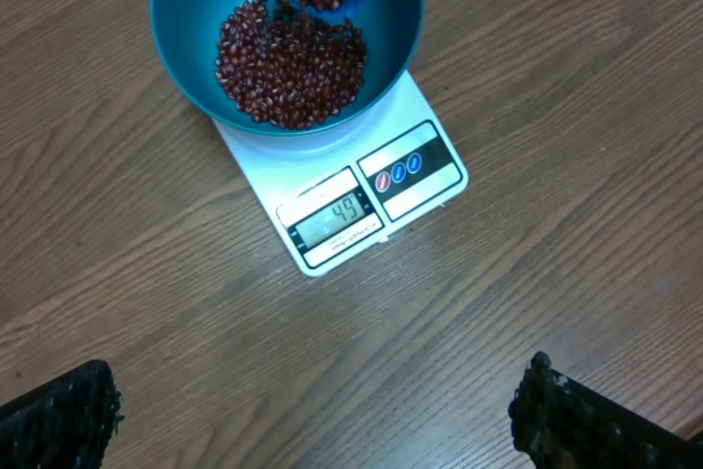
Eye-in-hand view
Only counting the approach direction, the white scale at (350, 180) is forward of the fingertip plane by 246 millimeters.
Seen from the camera, the blue bowl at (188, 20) lies at a depth of 292 millimeters.
For the fingers to line up with the blue bowl, the hand should shift 94 millimeters left.
Judging by eye, the display is 332 millimeters from the camera.
In the gripper frame, the vertical correction needed to align with the blue bowl is 78 millimeters up.
Relative to my fingers, the white scale is on my right.
